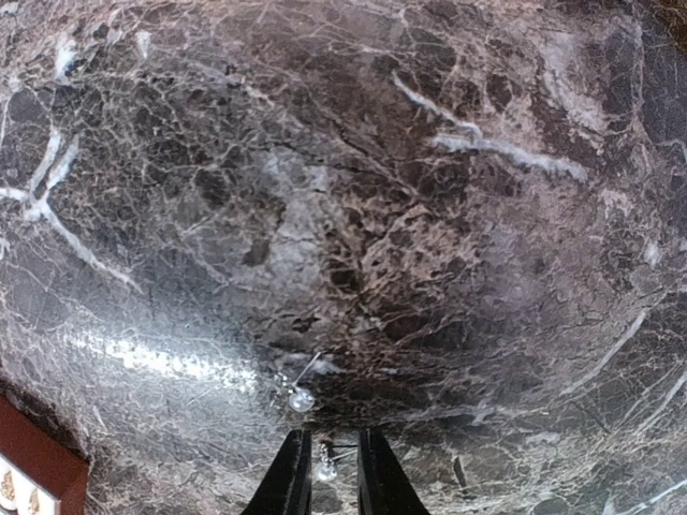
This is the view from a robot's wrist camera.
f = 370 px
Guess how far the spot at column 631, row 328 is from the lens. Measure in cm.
about 9.5cm

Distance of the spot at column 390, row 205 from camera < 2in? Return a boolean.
false

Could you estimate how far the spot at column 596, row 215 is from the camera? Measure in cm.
about 8.7cm

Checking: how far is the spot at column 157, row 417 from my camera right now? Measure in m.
about 0.104m

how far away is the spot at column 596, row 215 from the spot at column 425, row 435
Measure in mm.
about 84mm

